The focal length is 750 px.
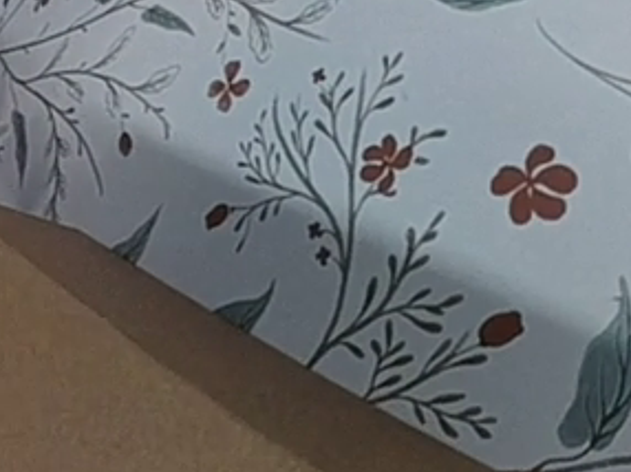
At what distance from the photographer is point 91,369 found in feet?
0.444

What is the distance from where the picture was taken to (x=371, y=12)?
17.8 cm

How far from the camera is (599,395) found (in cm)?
12.8

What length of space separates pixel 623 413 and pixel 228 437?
7.0 centimetres

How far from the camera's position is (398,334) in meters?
0.156

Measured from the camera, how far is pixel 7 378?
0.497ft

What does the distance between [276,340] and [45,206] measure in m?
0.113

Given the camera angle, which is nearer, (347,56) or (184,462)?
(184,462)

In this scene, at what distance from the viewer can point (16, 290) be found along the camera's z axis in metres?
0.156

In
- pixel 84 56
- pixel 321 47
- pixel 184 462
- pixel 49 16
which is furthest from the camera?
pixel 49 16

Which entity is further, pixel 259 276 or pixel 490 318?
pixel 259 276

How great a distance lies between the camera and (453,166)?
15.6 centimetres

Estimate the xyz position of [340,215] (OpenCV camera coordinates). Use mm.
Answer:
(6, -5, 171)

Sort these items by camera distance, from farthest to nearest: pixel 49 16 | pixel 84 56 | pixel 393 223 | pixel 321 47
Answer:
pixel 49 16
pixel 84 56
pixel 321 47
pixel 393 223

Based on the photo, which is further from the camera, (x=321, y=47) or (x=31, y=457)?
(x=321, y=47)

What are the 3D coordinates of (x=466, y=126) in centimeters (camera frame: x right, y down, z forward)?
(3.2, -2.3, 15.6)

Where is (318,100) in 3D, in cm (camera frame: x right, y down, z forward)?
(0.0, -3.3, 18.2)

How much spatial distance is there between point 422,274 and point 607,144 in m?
0.046

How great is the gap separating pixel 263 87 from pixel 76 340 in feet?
0.280

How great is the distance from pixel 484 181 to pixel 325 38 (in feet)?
0.199

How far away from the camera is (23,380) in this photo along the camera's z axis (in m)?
0.148

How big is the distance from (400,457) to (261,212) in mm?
80

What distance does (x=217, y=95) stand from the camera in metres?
0.203
